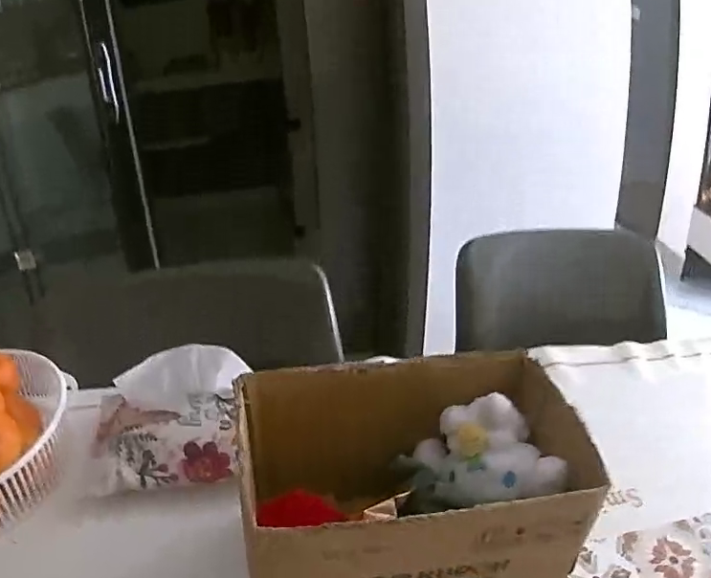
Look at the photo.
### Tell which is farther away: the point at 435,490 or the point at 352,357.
point at 352,357

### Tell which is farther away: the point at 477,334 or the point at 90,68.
point at 90,68

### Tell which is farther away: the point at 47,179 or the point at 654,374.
point at 47,179

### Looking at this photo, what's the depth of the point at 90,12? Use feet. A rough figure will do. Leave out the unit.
4

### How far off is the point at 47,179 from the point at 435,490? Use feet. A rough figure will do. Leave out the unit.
5

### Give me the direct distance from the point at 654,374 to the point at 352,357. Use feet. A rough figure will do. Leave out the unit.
4

